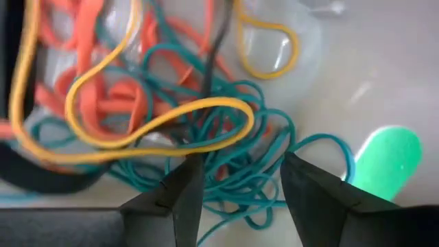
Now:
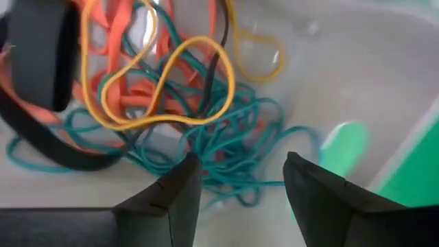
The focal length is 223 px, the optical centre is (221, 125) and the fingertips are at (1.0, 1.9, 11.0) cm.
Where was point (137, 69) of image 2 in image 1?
[116, 67]
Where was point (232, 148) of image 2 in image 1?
[237, 161]
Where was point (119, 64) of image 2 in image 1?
[92, 60]
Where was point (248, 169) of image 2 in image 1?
[257, 184]
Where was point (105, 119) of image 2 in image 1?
[81, 129]
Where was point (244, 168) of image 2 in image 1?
[252, 183]
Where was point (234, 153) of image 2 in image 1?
[239, 166]
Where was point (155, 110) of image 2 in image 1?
[142, 119]
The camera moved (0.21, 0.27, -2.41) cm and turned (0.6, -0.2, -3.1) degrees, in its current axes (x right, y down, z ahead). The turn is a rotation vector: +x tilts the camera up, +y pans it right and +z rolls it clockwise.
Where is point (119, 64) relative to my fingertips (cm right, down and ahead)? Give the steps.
Match in image 1: (92, 60)
Lens distortion: small
Corrected for the turn = (92, 60) rotated by (-0.6, 0.2, 3.1) degrees = (97, 56)
Parallax in x = 97 - 119 = -22 px
Pixels from centre = 97 - 221 = -124 px
Depth = (focal length · move right - pixels from centre · move ahead) / parallax = (223 · 0.21 - (-124) · (-2.41)) / (-22) = (46.83 - 298.84) / (-22) = -252.01 / (-22) = 11.5 cm
Right of the camera = (x - centre x) · depth / focal length = (119 - 221) · 11.5 / 223 = -5.3 cm
Down from the camera = (y - centre y) · depth / focal length = (64 - 125) · 11.5 / 223 = -3.1 cm
Offset = (right, down, depth) - fingertips = (-5.3, -3.1, 11.5) - (1.0, 1.9, 11.0) = (-6.3, -5.0, 0.5) cm
Is that point where the fingertips would close? no
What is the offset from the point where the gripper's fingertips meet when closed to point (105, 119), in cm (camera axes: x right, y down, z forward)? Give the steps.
Match in image 1: (81, 129)
Lens distortion: small
Corrected for the turn = (81, 129) rotated by (-0.6, 0.2, 3.1) degrees = (82, 124)
Parallax in x = 82 - 105 = -23 px
Pixels from centre = 82 - 221 = -139 px
Depth = (focal length · move right - pixels from centre · move ahead) / parallax = (223 · 0.21 - (-139) · (-2.41)) / (-23) = (46.83 - 334.99) / (-23) = -288.16 / (-23) = 12.5 cm
Right of the camera = (x - centre x) · depth / focal length = (105 - 221) · 12.5 / 223 = -6.5 cm
Down from the camera = (y - centre y) · depth / focal length = (119 - 125) · 12.5 / 223 = -0.3 cm
Offset = (right, down, depth) - fingertips = (-6.5, -0.3, 12.5) - (1.0, 1.9, 11.0) = (-7.5, -2.2, 1.5) cm
Is that point where the fingertips would close? no
